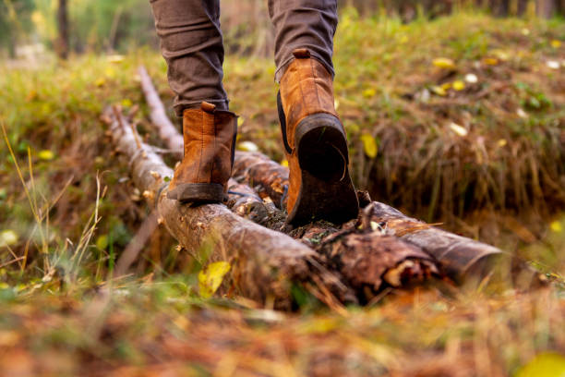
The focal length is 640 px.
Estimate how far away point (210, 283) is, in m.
1.06
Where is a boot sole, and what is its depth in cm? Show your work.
Position in the image: (323, 173)
Edges: (319, 114), (327, 220)
Size in the image = sqrt((327 - 319)**2 + (220 - 114)**2) = 106 px
Actual size ~ 19.9 cm
Depth = focal length * actual size / size in the image = 640 * 19.9 / 106 = 120.2 cm
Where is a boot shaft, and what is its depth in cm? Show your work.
Position in the image: (306, 91)
Edges: (294, 147), (307, 50)
Size in the image = sqrt((307 - 294)**2 + (147 - 50)**2) = 98 px
Actual size ~ 18.9 cm
Depth = focal length * actual size / size in the image = 640 * 18.9 / 98 = 123.4 cm
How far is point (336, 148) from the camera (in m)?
1.17
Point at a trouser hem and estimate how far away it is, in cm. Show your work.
Position in the image: (292, 58)
Edges: (275, 70), (331, 65)
Size in the image = sqrt((331 - 275)**2 + (70 - 65)**2) = 56 px
Actual size ~ 11.6 cm
Depth = focal length * actual size / size in the image = 640 * 11.6 / 56 = 132.6 cm
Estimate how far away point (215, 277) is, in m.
1.06
